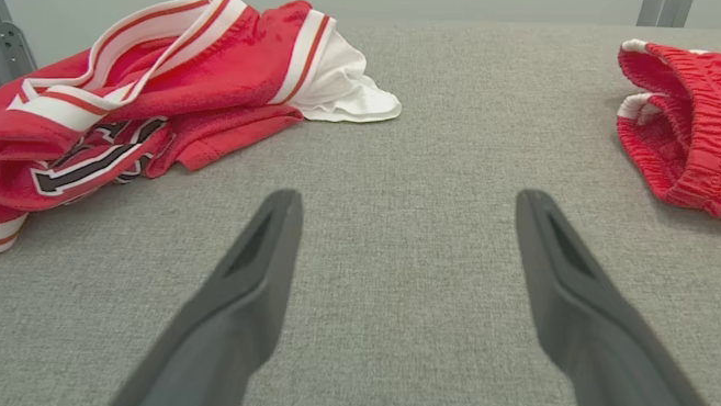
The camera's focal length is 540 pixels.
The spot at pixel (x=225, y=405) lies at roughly 7.5 cm from the camera.
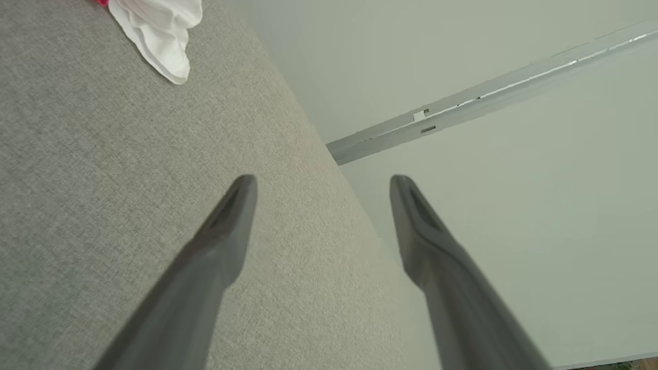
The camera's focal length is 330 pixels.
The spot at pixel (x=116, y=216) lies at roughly 15.6 cm from the camera.
